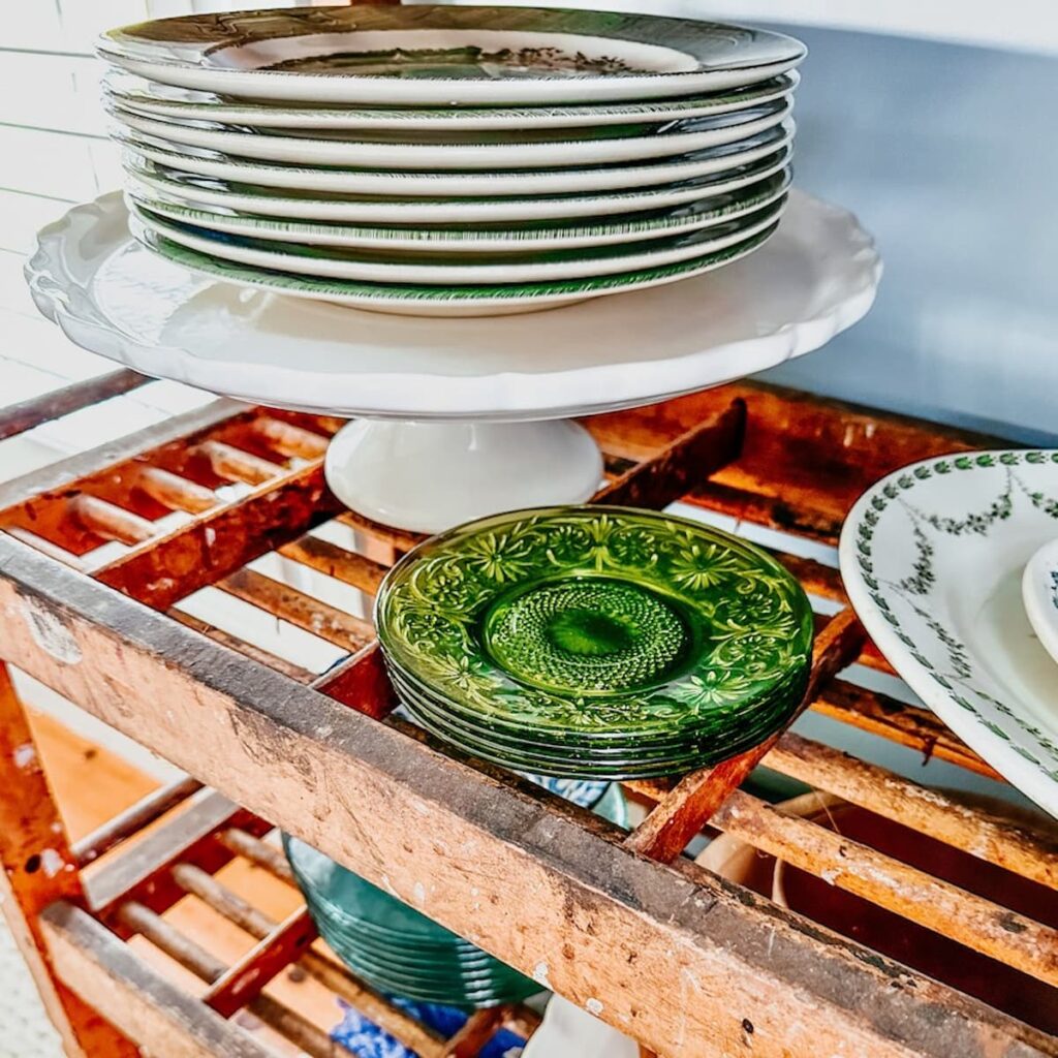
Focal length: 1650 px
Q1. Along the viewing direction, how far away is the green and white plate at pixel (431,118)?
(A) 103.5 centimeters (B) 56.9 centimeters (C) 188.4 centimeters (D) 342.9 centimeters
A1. B

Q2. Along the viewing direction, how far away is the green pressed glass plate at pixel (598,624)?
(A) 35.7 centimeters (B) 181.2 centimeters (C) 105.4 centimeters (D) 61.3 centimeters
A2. D

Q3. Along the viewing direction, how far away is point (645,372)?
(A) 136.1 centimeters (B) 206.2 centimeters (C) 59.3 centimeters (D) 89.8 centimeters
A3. C

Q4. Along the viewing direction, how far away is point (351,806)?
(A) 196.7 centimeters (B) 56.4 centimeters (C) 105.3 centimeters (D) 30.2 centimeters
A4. B

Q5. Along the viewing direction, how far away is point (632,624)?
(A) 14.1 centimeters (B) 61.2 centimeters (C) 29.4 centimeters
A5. B

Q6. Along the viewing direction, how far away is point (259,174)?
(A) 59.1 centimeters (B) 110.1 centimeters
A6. A

